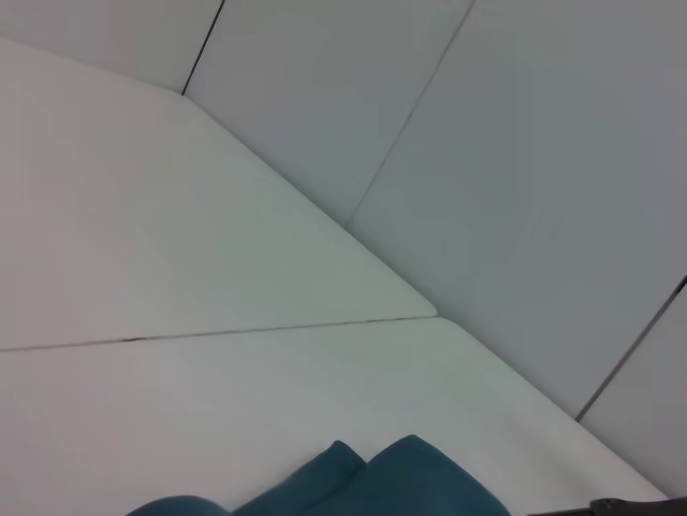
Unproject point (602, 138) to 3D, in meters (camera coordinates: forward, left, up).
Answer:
(0.717, -0.289, 0.135)

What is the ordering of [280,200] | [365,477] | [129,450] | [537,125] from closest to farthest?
[129,450] → [365,477] → [537,125] → [280,200]

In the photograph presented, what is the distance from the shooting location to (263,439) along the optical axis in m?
0.40

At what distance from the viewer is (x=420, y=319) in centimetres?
74.4

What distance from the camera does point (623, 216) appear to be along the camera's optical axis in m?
0.70

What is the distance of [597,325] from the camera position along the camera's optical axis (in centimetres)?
71.8

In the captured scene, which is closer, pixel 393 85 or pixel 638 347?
pixel 638 347

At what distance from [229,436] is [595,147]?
1.753 ft

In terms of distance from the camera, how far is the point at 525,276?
2.512ft

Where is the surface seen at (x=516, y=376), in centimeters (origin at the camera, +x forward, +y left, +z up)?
(74.7, -20.5, -13.0)

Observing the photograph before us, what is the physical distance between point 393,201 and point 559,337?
0.28 metres

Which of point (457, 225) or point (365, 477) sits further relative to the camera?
point (457, 225)

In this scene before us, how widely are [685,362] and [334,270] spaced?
1.226ft

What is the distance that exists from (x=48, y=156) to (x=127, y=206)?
8.5 cm

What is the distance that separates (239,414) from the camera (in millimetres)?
409

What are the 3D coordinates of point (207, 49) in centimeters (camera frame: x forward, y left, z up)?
(105.9, 20.7, 34.2)

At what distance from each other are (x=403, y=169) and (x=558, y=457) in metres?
0.42

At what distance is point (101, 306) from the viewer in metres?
0.43

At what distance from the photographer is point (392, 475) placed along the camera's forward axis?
392 mm

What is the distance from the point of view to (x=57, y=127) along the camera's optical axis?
67.0cm

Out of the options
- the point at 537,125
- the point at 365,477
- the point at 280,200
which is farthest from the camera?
the point at 280,200

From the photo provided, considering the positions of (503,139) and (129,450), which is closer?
(129,450)

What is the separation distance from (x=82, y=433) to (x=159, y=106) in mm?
692
